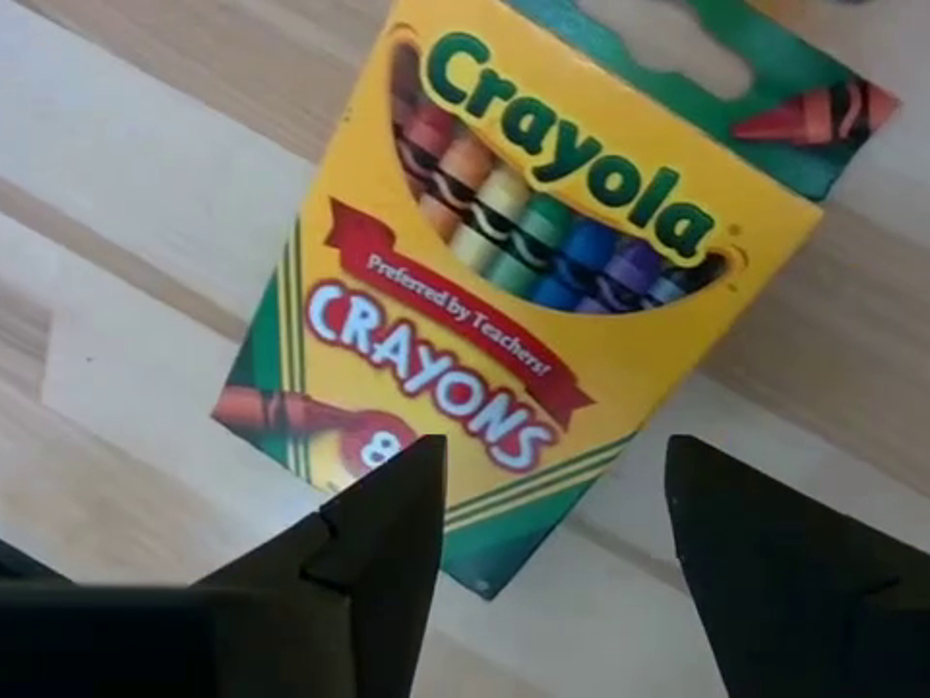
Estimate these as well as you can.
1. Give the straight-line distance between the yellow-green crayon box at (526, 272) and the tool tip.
Looks like 3.3 cm.
